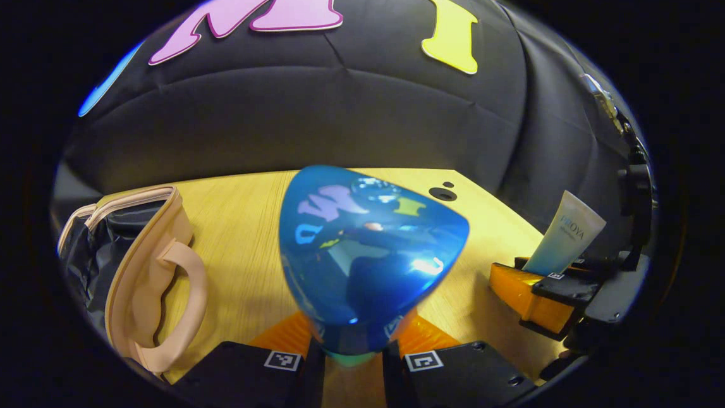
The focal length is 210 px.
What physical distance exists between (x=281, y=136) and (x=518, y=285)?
1.353 feet

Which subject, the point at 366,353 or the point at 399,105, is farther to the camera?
the point at 399,105

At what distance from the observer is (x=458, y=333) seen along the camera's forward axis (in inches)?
5.08

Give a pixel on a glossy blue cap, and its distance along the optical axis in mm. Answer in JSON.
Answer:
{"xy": [365, 254], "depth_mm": 61}

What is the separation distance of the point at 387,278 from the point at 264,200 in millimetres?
295

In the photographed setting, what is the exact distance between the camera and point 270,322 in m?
0.131

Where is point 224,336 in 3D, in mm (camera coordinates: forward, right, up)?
(104, -117, -124)

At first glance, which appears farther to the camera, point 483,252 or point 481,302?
point 483,252

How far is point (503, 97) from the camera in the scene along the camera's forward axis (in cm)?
35.2

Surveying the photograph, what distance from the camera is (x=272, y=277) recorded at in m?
0.177

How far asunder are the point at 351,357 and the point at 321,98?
1.230 feet

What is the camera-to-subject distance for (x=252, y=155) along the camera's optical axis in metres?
0.350

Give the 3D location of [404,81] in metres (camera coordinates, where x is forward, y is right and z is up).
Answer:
(0.306, 0.078, 0.257)

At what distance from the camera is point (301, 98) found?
29.1 cm

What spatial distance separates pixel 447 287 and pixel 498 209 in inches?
10.16

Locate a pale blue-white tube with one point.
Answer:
(564, 234)

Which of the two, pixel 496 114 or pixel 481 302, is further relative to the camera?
pixel 496 114

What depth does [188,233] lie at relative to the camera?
17.6 centimetres

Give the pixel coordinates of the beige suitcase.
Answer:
[147,279]

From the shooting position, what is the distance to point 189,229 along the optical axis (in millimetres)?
181
